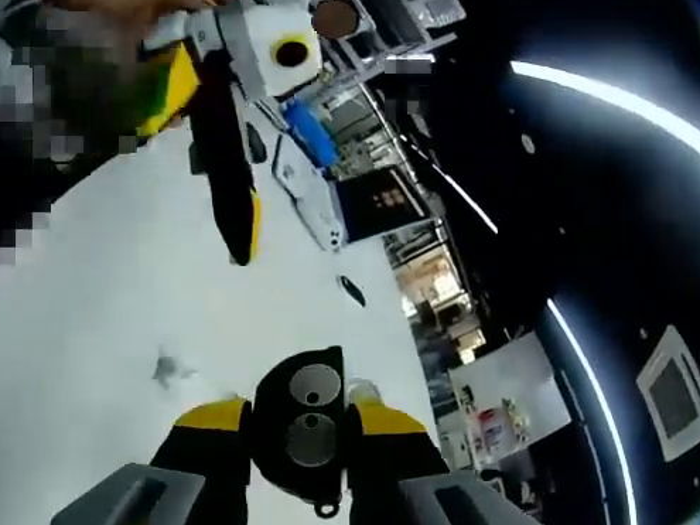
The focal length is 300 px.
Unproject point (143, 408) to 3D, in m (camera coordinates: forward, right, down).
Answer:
(0.138, -0.126, 0.094)

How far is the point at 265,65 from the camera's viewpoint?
0.538 ft

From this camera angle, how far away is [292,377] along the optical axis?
11.2 centimetres

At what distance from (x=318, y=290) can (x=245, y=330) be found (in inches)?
9.45

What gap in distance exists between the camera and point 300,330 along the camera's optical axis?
15.19 inches

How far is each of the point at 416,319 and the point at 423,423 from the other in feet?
15.903

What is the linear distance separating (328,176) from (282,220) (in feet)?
2.137

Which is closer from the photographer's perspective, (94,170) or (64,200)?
(64,200)

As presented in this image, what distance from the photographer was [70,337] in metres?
0.110

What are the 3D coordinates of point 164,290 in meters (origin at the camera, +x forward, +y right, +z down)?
(0.203, -0.145, 0.023)

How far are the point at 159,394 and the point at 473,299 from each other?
5833 millimetres

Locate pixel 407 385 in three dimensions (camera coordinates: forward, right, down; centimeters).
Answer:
(80.9, 17.7, 35.5)

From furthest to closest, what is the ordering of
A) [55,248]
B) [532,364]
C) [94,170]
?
1. [532,364]
2. [94,170]
3. [55,248]

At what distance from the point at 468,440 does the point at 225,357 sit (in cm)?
300.2

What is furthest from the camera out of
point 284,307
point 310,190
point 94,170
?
point 310,190

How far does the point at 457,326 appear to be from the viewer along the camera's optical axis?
17.546ft

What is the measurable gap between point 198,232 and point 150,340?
13.9 centimetres

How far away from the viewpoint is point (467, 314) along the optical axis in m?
5.360

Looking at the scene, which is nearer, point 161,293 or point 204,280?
point 161,293

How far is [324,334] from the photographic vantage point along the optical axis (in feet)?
1.480

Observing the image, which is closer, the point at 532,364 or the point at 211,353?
the point at 211,353

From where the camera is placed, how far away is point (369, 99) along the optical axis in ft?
17.647

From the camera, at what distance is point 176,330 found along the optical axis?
0.645 feet
